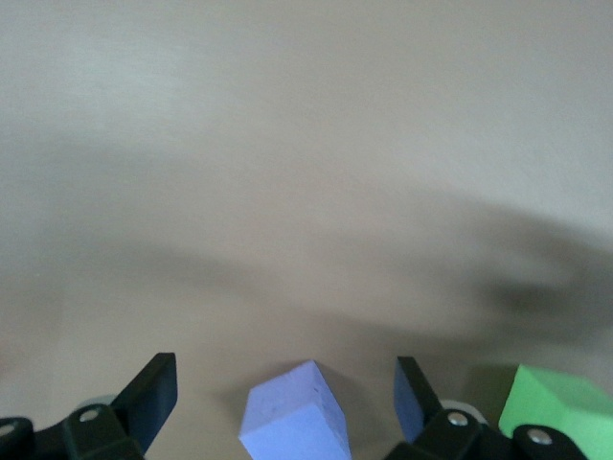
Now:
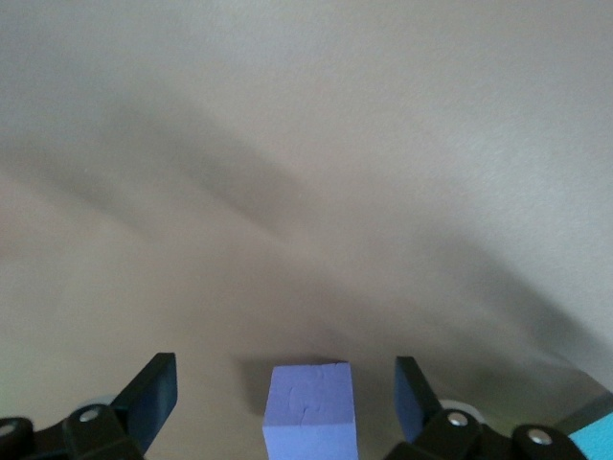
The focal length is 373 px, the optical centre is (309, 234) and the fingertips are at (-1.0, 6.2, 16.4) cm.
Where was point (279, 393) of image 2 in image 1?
[255, 406]
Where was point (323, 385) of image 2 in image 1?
[291, 385]
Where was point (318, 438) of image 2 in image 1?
[291, 429]
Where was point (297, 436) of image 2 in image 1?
[271, 434]
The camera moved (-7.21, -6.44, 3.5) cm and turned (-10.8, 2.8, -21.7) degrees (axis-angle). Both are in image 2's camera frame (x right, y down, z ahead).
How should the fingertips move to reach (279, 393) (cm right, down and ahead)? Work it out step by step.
Same point in image 1: (255, 406)
Lens distortion: small
Without the rotation = (255, 406) rotated by (10.8, -2.8, 21.7) degrees = (196, 297)
Disparity in y = 297 - 393 = -96 px
Pixels from centre = 297 - 234 = 63 px
Depth = (focal length * move down - pixels from centre * move ahead) / disparity = (373 * (-6.44) - 63 * 3.5) / (-96) = (-2402.12 - 220.5) / (-96) = -2622.62 / (-96) = 27.3 cm
Right of the camera = (x - centre x) * depth / focal length = (279 - 309) * 27.3 / 373 = -2.2 cm
Down from the camera = (y - centre y) * depth / focal length = (393 - 234) * 27.3 / 373 = 11.6 cm
From the fingertips = (right, down, depth) - fingertips = (-2.2, 11.6, 27.3) - (-1.0, 6.2, 16.4) = (-1.2, 5.4, 10.9) cm
Between the fingers? no
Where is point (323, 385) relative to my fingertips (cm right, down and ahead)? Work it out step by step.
Same point in image 1: (291, 385)
Lens distortion: small
Without the rotation = (291, 385) rotated by (10.8, -2.8, 21.7) degrees = (235, 291)
Disparity in y = 291 - 385 = -94 px
Pixels from centre = 291 - 234 = 57 px
Depth = (focal length * move down - pixels from centre * move ahead) / disparity = (373 * (-6.44) - 57 * 3.5) / (-94) = (-2402.12 - 199.5) / (-94) = -2601.62 / (-94) = 27.7 cm
Right of the camera = (x - centre x) * depth / focal length = (323 - 309) * 27.7 / 373 = 1.0 cm
Down from the camera = (y - centre y) * depth / focal length = (385 - 234) * 27.7 / 373 = 11.2 cm
From the fingertips = (right, down, depth) - fingertips = (1.0, 11.2, 27.7) - (-1.0, 6.2, 16.4) = (2.0, 5.0, 11.3) cm
Between the fingers? no
